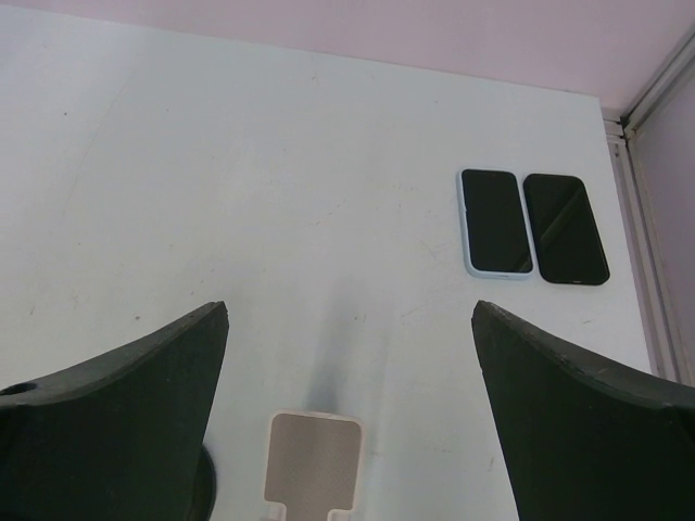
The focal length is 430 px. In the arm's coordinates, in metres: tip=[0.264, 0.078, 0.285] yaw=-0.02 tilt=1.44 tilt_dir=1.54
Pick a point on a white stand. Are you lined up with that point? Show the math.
White stand: pixel (314, 460)
Going straight down, the gripper lands at: (340, 441)
Gap right in the image ≈ -0.018 m
Gap up in the image ≈ -0.028 m
Image right, in the arm's axes = (cos(yaw), sin(yaw)) = (cos(-0.02), sin(-0.02)) = (1.000, -0.020)
Image up, in the arm's axes = (-sin(yaw), cos(yaw)) = (0.020, 1.000)
Move = gap right · image right + gap up · image up = -0.018 · (1.000, -0.020) + (-0.028) · (0.020, 1.000) = (-0.019, -0.028) m
Goal = tip + move = (0.264, 0.078) + (-0.019, -0.028) = (0.245, 0.050) m
Distance to move = √((-0.019)² + (-0.028)²) = 0.034 m
Lined up (within 0.02 m)? 0.034 ≥ 0.02, so no
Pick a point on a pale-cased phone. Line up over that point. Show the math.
Pale-cased phone: pixel (498, 224)
Going straight down, the gripper lands at: (340, 441)
Gap right in the image ≈ 0.180 m
Gap up in the image ≈ 0.232 m
Image right, in the arm's axes = (cos(yaw), sin(yaw)) = (cos(-0.02), sin(-0.02)) = (1.000, -0.020)
Image up, in the arm's axes = (-sin(yaw), cos(yaw)) = (0.020, 1.000)
Move = gap right · image right + gap up · image up = 0.180 · (1.000, -0.020) + 0.232 · (0.020, 1.000) = (0.185, 0.228) m
Goal = tip + move = (0.264, 0.078) + (0.185, 0.228) = (0.449, 0.306) m
Distance to move = √(0.185² + 0.228²) = 0.294 m
Lined up before moving (within 0.02 m)? 0.294 ≥ 0.02, so no
